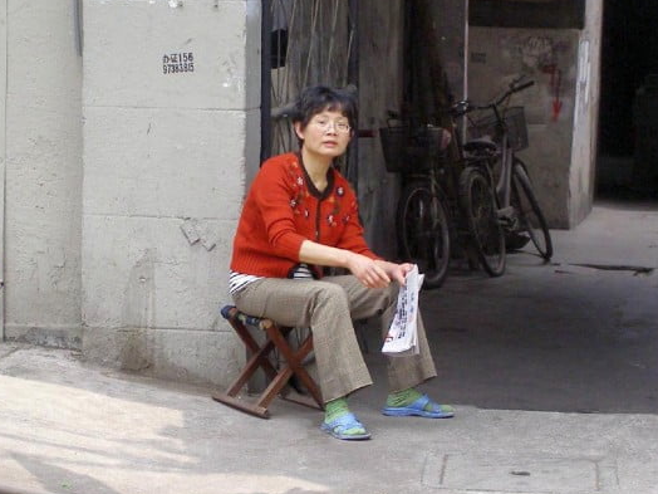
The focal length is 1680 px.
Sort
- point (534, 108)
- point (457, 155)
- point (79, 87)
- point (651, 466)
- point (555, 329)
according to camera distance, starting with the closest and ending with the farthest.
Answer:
point (651, 466) → point (79, 87) → point (555, 329) → point (457, 155) → point (534, 108)

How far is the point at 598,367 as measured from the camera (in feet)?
30.6

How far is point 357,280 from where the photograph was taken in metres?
7.40

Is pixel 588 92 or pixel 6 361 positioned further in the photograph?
pixel 588 92

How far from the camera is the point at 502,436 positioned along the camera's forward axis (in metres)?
7.32

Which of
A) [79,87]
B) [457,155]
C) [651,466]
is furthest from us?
[457,155]

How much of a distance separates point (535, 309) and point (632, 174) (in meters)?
9.37

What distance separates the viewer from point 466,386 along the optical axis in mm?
8760

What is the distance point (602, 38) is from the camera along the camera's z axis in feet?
63.9

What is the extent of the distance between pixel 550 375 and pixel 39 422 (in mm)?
3113

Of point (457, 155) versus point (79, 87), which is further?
point (457, 155)

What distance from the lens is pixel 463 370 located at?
9.21m

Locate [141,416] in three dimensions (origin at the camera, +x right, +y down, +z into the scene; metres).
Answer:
(-0.83, 0.75, 7.40)

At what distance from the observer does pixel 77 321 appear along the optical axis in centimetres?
825

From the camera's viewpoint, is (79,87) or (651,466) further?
(79,87)

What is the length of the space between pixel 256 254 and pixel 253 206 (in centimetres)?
21

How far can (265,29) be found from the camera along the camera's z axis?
25.9ft

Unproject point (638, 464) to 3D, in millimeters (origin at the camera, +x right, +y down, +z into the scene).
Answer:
(1268, 890, 6889)

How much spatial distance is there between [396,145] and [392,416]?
14.6 feet

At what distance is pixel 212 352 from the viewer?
7.86 metres

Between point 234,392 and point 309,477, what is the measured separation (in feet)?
3.21

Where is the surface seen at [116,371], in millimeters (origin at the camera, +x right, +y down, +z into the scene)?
(-1010, 590, 7958)

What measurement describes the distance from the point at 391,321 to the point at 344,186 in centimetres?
68
